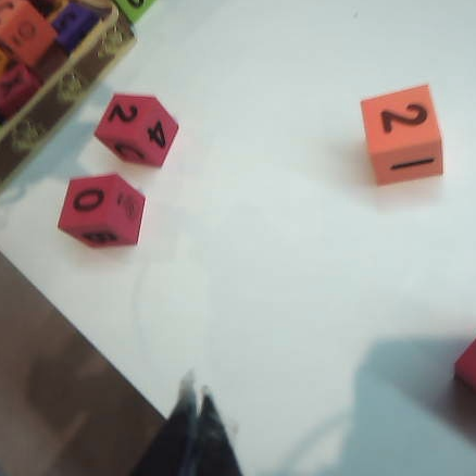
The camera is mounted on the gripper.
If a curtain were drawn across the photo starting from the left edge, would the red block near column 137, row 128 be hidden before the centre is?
Yes

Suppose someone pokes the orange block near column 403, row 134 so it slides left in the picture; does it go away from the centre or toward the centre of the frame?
Toward the centre

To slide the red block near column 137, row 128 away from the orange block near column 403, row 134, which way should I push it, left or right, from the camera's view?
Left

